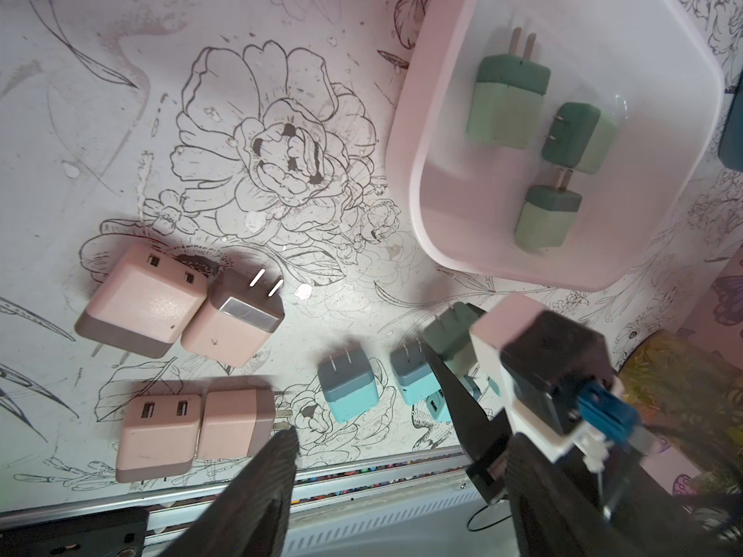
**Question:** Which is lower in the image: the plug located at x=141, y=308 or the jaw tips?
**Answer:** The jaw tips are lower in the image.

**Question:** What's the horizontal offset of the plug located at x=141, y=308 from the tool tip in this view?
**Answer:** It's 133 millimetres to the left.

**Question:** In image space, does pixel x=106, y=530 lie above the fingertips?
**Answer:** No.

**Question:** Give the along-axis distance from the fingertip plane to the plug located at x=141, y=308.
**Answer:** The plug located at x=141, y=308: 72 millimetres.

